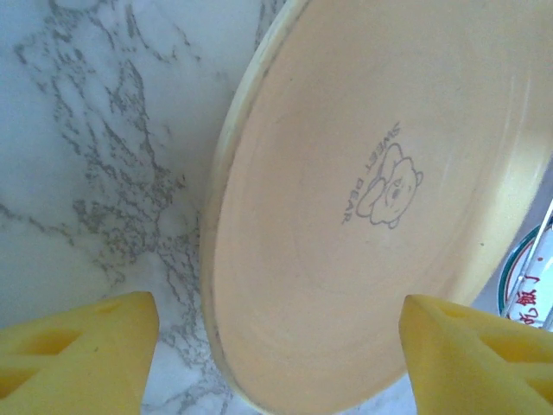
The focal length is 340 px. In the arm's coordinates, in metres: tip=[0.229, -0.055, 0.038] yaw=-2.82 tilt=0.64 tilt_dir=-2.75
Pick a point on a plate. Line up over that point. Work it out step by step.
Plate: at (383, 155)
Going straight down, the gripper lands at: (235, 267)
Error right in the picture ≈ 0.070 m
Error up in the picture ≈ 0.025 m
Picture right, in the arm's axes = (cos(yaw), sin(yaw)) = (cos(-2.82), sin(-2.82)) = (-0.949, -0.316)
Picture up, in the arm's axes = (-sin(yaw), cos(yaw)) = (0.316, -0.949)
Move = error right × picture right + error up × picture up = 0.070 × (-0.949, -0.316) + 0.025 × (0.316, -0.949) = (-0.059, -0.046) m
New position = tip + move = (0.229, -0.055) + (-0.059, -0.046) = (0.170, -0.101) m
Distance to move = √((-0.059)² + (-0.046)²) = 0.075 m
Lined up before the move (within 0.02 m)? 0.075 ≥ 0.02, so no
